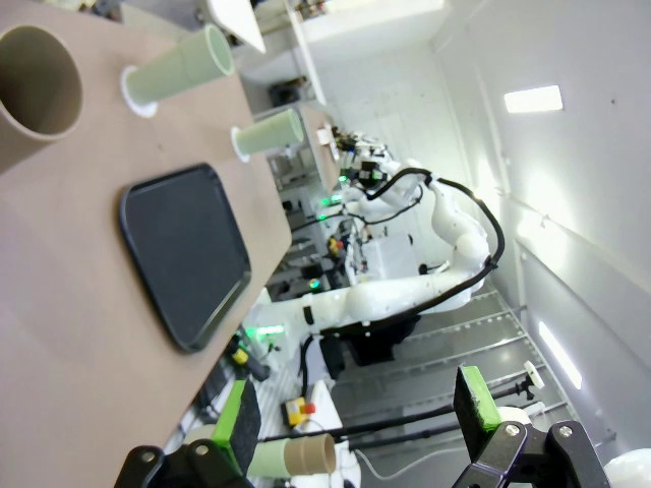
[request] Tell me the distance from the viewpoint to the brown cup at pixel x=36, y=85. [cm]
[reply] 19.4
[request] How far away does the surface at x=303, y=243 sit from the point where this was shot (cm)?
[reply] 248.0
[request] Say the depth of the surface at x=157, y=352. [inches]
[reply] 17.6
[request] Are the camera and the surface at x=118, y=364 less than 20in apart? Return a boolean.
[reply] True
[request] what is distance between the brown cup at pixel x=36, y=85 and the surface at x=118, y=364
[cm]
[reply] 30.9
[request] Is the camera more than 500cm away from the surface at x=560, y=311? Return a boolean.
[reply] False
